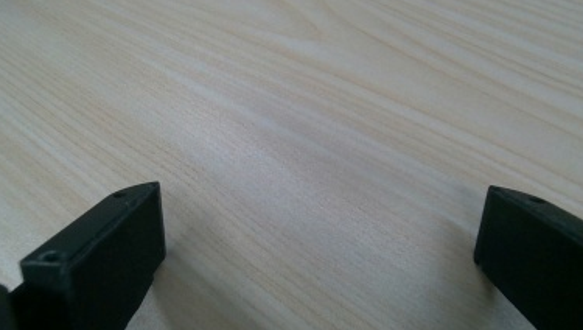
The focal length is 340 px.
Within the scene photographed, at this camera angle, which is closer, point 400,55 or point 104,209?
point 104,209

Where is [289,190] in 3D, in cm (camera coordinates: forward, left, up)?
(11.0, 0.1, -0.8)

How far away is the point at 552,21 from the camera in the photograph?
0.490 feet

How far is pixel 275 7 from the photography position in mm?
150

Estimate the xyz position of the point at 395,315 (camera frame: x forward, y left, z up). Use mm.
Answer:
(93, -29, -42)

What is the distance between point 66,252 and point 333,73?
10.8cm

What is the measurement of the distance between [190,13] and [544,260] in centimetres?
15.0

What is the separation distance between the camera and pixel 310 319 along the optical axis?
92 millimetres

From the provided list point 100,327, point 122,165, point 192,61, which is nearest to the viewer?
point 100,327

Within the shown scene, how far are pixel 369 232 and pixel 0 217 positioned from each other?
115mm

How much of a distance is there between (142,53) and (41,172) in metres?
0.06

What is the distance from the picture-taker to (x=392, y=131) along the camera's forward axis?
121 millimetres

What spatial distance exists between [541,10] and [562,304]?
0.469 ft

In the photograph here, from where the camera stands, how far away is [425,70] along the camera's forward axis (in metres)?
0.14

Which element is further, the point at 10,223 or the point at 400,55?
the point at 400,55

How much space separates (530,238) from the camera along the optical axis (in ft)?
0.23

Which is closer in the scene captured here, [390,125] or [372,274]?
[372,274]

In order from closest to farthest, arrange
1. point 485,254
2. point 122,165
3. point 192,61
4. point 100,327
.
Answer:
point 100,327, point 485,254, point 122,165, point 192,61

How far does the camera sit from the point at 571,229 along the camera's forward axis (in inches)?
2.49

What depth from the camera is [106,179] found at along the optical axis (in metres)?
0.11

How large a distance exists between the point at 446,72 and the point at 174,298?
127mm

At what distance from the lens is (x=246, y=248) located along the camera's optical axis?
10.1 cm

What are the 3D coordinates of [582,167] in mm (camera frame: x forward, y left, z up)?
(116, -99, -1)
